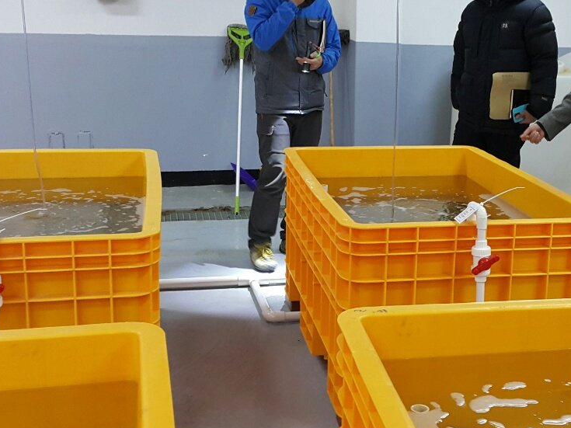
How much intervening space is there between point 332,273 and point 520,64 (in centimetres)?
147

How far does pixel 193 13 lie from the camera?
4.60 m

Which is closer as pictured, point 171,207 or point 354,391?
point 354,391

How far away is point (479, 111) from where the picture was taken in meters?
2.93

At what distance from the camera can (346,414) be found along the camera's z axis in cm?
111

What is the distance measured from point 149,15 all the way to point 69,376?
3.73 metres

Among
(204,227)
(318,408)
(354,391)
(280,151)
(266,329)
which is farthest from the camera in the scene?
(204,227)

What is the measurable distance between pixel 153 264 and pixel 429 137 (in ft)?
11.0

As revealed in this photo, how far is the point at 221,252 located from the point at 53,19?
1943mm

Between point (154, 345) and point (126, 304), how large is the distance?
19.5 inches

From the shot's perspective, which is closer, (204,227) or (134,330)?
(134,330)

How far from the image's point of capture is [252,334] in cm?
264

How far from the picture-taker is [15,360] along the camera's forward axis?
1153mm

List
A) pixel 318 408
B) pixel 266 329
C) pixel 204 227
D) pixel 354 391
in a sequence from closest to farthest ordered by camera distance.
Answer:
1. pixel 354 391
2. pixel 318 408
3. pixel 266 329
4. pixel 204 227

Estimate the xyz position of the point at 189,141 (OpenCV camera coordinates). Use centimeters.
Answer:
(-60, -46, 480)

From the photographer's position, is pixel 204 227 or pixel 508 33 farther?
pixel 204 227

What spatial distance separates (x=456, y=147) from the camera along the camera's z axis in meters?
2.68

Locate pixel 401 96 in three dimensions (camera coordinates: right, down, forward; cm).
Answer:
(73, -73, 461)

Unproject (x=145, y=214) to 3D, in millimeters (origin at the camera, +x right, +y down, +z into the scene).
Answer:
(-309, 1, 1715)

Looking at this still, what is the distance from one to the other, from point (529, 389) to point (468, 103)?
1.95m

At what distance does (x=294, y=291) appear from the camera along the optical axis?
2743 millimetres

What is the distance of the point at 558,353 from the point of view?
1.28 meters

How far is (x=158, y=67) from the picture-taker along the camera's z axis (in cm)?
464
